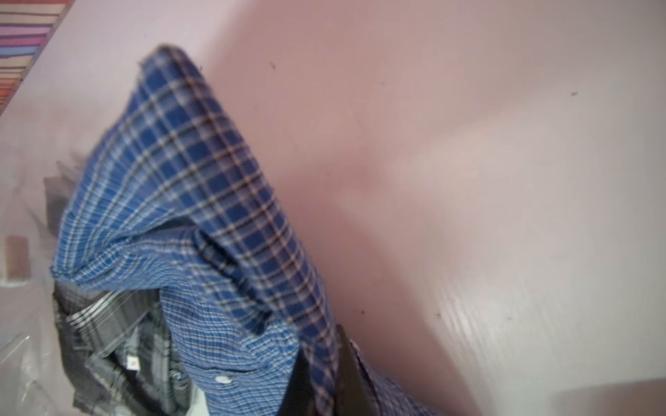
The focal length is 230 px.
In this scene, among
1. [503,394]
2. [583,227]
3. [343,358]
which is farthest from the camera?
[503,394]

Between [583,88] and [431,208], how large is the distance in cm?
9.8

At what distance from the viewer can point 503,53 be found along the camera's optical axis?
137mm

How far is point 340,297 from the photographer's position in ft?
0.633

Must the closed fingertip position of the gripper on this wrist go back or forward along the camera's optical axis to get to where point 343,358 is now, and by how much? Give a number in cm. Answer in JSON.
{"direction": "back", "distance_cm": 2.1}

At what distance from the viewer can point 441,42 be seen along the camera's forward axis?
147 mm

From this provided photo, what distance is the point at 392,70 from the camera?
0.158 metres

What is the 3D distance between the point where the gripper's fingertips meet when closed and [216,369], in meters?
0.115

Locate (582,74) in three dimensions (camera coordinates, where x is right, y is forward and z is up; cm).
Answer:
(14.1, 12.7, 6.8)

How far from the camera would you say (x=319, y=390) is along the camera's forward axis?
63mm

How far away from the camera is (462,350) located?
16.7 centimetres

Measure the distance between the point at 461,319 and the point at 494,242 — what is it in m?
0.056

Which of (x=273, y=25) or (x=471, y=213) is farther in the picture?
(x=273, y=25)

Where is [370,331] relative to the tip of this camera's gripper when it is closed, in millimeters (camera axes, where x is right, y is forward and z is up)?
(37, 93, -42)

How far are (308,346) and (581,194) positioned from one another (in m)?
0.169

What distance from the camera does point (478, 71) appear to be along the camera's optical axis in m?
0.142

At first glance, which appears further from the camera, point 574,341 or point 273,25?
point 273,25

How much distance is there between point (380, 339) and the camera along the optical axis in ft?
0.613

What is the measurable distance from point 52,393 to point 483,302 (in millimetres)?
634

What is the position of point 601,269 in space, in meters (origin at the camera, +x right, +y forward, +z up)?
(0.160, 0.134, -0.033)

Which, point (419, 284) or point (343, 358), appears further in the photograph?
point (419, 284)

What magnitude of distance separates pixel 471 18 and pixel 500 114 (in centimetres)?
5.7

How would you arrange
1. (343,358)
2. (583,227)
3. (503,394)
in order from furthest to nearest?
(503,394)
(583,227)
(343,358)

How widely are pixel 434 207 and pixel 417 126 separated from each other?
0.171 ft

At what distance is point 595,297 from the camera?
137mm

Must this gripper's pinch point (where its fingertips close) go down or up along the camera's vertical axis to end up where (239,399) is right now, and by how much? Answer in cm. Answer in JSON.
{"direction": "down", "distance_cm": 8.2}

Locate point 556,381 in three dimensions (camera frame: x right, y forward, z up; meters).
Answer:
(0.149, 0.150, -0.104)
